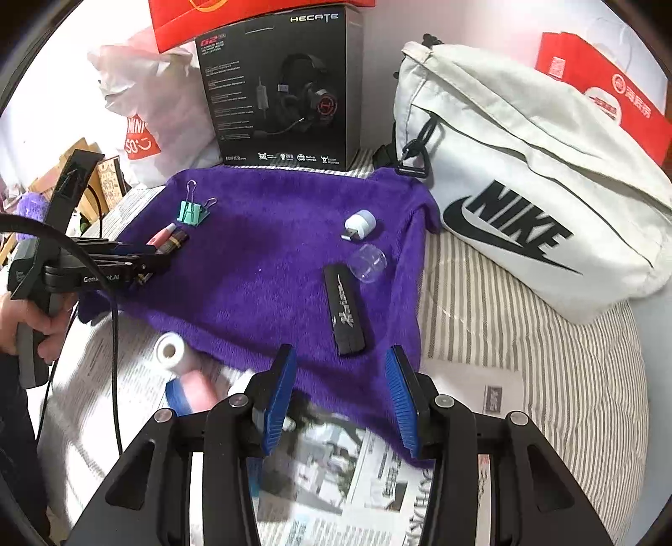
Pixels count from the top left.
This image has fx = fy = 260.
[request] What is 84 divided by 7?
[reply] It's 12.
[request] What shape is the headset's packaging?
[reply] It is a rectangular box.
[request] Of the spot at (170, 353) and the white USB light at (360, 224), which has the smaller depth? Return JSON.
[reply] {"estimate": "spot at (170, 353)"}
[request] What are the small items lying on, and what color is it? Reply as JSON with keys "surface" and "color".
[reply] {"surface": "cloth", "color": "purple"}
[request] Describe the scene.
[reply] A purple cloth holds a few small items, including a binder clip and a black stick-shaped object. A white bag, a headphone box and some shopping bags stand around it. Gripper jaws reach in from the bottom, and a hand holds another device at the left.
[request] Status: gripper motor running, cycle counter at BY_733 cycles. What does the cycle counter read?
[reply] BY_733 cycles
